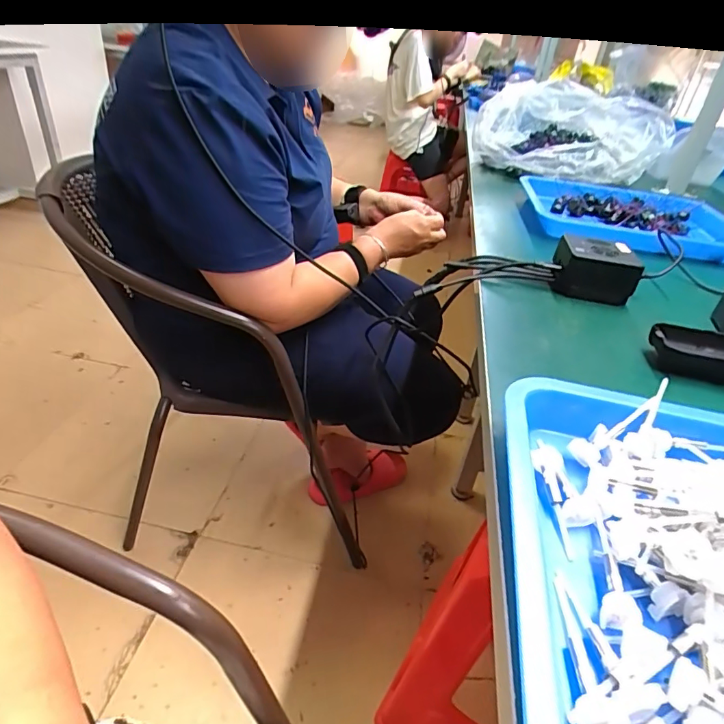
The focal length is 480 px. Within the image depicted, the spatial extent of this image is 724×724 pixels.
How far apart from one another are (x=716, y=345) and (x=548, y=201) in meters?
0.482

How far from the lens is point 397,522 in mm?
1169

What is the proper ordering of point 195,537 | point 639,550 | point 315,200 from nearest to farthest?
point 639,550, point 315,200, point 195,537

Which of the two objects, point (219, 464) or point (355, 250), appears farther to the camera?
point (219, 464)

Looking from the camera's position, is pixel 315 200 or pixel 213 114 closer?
pixel 213 114

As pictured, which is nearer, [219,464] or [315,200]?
[315,200]

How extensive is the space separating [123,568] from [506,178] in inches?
39.59

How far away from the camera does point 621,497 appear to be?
26.9 centimetres

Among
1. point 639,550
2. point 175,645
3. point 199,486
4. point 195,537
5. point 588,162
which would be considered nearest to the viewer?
point 639,550

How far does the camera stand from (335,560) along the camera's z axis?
1.053 metres

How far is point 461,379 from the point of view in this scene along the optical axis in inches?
34.16

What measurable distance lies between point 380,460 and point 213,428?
1.654ft

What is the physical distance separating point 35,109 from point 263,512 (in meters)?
2.209

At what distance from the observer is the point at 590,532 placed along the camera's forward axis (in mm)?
269

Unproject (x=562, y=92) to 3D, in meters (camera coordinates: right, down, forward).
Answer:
(0.440, -0.592, 1.047)

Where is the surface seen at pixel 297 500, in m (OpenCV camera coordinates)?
(-0.159, 0.340, 1.172)

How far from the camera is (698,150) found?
1010 mm

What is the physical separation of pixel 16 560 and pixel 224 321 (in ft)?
1.505

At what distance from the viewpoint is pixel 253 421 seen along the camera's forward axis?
1.411 meters

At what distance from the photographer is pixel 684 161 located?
1028 mm

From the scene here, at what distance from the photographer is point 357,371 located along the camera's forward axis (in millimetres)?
769

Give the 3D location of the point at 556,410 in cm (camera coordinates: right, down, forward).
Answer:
(13.5, 3.4, 33.3)

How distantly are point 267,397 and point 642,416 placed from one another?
24.29 inches
